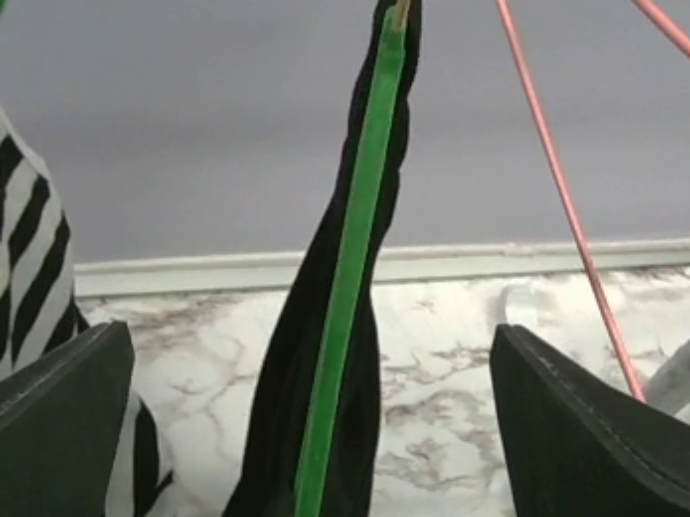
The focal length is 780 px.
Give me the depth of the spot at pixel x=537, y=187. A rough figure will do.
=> The spot at pixel x=537, y=187 appears at a camera distance of 69 cm.
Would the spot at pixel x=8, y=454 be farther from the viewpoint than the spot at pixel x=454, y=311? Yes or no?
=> No
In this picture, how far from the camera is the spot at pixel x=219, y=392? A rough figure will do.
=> In this image, the depth of the spot at pixel x=219, y=392 is roughly 64 cm.
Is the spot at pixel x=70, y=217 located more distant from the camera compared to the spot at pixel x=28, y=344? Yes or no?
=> Yes
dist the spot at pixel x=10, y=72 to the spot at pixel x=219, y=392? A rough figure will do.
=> As the crow flies, the spot at pixel x=10, y=72 to the spot at pixel x=219, y=392 is 29 cm.
